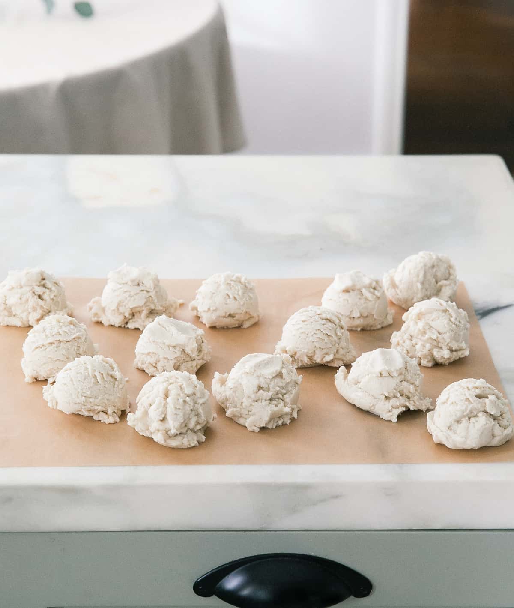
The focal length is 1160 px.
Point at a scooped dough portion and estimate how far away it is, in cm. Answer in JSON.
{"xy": [384, 384], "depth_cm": 69.4}
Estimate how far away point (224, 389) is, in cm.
69.7
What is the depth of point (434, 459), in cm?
66.5
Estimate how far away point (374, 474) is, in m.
0.66
